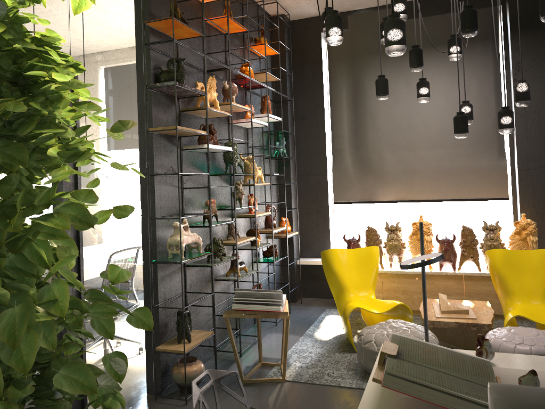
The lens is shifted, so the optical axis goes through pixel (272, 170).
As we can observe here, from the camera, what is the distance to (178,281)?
13.0 ft

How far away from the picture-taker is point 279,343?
4782 millimetres

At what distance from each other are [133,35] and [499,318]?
4.77m

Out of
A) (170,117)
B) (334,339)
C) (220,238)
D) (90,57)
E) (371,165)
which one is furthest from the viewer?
(371,165)

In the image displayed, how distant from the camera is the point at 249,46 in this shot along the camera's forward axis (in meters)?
5.52

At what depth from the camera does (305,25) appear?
21.9 feet

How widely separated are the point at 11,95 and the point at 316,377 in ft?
11.8

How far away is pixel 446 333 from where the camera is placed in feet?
14.6

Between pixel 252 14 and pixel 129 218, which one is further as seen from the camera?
pixel 252 14

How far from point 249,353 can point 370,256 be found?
5.35 ft

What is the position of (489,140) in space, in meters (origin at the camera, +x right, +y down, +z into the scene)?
(2.69, -0.37, 5.83)

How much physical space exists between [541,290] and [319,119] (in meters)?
3.40

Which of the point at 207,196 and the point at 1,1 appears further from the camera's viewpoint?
the point at 207,196

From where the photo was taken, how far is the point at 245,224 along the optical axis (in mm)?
5327

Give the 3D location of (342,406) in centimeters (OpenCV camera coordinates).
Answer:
(50, 170, 339)

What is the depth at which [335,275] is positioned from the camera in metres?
5.00

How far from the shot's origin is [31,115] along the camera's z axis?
3.14 feet

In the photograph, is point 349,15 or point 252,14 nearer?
point 252,14

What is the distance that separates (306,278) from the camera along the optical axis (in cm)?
661

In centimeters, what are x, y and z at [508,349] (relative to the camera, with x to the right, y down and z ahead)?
(174, 132, 347)

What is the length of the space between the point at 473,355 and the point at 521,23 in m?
4.88

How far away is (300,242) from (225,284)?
6.72ft

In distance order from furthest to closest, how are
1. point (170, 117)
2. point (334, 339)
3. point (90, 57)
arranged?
point (334, 339) > point (170, 117) > point (90, 57)
